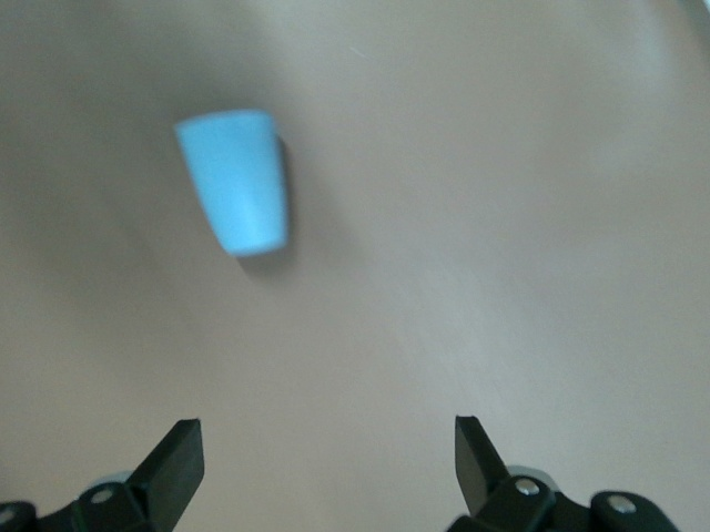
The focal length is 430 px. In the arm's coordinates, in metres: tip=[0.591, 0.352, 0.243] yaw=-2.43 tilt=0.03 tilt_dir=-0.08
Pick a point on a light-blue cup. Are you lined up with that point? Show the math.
Light-blue cup: pixel (230, 149)
Going straight down, the gripper lands at: (348, 306)
Gap right in the picture ≈ -0.084 m
Gap up in the picture ≈ 0.135 m
Picture right, in the arm's axes = (cos(yaw), sin(yaw)) = (cos(-2.43), sin(-2.43)) = (-0.757, -0.653)
Picture up, in the arm's axes = (-sin(yaw), cos(yaw)) = (0.653, -0.757)
Move = gap right × picture right + gap up × picture up = -0.084 × (-0.757, -0.653) + 0.135 × (0.653, -0.757) = (0.152, -0.047) m
Goal = tip + move = (0.591, 0.352) + (0.152, -0.047) = (0.743, 0.305) m
Distance to move = √(0.152² + (-0.047)²) = 0.159 m
Lined up (within 0.02 m)? 0.159 ≥ 0.02, so no
